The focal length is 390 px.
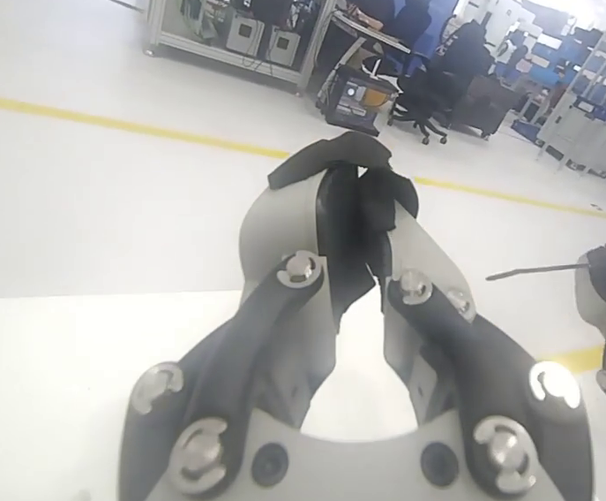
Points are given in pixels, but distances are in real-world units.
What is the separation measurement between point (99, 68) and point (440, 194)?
2.334 metres

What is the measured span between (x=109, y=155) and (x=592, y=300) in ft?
6.387

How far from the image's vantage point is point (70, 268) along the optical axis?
133.6cm

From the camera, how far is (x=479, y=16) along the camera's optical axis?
3738 millimetres

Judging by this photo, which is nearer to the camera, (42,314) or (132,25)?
(42,314)

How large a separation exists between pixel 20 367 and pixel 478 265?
2.120 meters

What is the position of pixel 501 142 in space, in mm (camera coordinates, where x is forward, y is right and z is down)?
(4644, 2630, -1417)

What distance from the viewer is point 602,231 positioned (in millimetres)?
3281

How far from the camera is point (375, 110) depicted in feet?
10.083

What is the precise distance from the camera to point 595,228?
10.800ft

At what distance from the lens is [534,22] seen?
12.836 feet

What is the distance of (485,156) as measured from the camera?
3.847 metres

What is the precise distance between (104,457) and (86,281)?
1072 mm

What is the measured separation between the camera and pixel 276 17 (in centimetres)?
316.1

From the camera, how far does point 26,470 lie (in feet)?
1.118

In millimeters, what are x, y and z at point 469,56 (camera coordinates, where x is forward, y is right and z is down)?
(3287, 1601, -1845)

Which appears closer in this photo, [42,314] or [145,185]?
[42,314]

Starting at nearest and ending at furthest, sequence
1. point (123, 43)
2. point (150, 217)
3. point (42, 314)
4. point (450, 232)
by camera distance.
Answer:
point (42, 314), point (150, 217), point (450, 232), point (123, 43)

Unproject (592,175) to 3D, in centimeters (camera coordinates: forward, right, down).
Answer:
(496.5, 418.9, -107.1)

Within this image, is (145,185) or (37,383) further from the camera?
(145,185)

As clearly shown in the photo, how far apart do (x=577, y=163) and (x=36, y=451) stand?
6.244m

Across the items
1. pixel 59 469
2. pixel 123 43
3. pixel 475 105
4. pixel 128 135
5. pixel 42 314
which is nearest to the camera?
pixel 59 469

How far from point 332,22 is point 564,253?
8.271 ft
